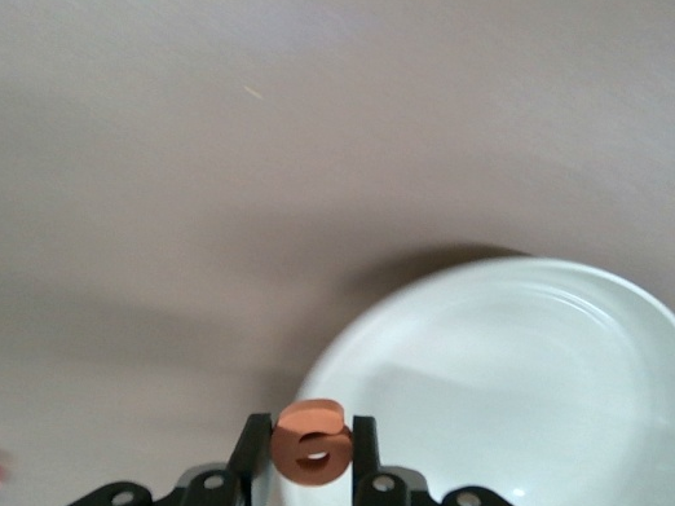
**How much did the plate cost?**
Can't tell from the photo.

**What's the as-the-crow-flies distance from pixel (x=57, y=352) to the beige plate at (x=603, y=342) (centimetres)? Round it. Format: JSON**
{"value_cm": 25}

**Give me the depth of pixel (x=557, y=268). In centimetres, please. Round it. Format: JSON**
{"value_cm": 20}

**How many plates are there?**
There is one plate.

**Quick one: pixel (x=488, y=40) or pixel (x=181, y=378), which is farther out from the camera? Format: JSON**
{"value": "pixel (x=181, y=378)"}

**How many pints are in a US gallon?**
There are 8 pints in a US gallon.

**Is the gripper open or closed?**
The gripper is closed around an orange-brown object.

